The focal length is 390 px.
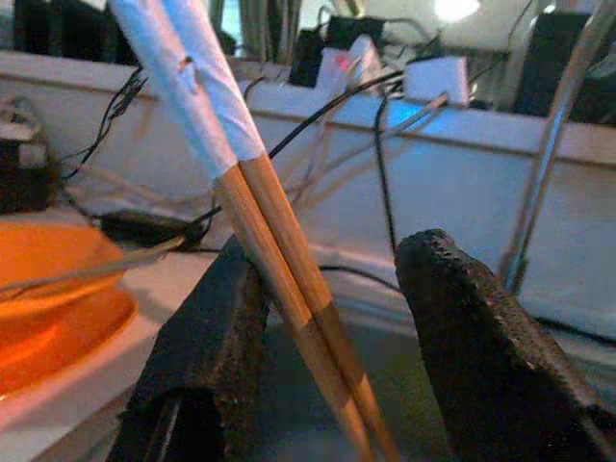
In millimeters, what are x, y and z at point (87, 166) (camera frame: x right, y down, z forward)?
(-354, -95, 617)

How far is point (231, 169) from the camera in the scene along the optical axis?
79mm

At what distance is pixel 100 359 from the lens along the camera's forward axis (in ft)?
0.929

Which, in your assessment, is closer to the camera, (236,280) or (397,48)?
(236,280)

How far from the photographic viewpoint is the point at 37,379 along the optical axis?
24.1 centimetres

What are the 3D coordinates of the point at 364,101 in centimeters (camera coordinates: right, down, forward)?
(6.6, -14.9, 46.2)

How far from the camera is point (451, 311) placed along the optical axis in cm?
7.3

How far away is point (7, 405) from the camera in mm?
225

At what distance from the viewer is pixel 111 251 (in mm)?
333

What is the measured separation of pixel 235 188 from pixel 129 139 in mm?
579

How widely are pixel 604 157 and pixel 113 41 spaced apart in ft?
2.313

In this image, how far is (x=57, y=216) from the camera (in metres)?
0.589

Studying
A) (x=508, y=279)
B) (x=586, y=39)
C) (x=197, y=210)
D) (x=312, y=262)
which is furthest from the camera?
(x=197, y=210)

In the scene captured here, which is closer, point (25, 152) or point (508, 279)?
point (508, 279)

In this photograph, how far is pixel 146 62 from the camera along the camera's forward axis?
74 mm

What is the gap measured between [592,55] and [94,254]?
1.578 feet

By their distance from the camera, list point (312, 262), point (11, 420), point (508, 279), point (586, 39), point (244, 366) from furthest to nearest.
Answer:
point (508, 279), point (586, 39), point (11, 420), point (312, 262), point (244, 366)

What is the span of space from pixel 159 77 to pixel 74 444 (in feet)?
0.719

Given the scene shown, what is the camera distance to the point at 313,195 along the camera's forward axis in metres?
0.516

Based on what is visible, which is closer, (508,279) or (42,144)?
(508,279)

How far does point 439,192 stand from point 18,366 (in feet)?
1.407

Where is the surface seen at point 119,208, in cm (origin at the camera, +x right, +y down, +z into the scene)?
(-29.4, -2.8, 60.2)
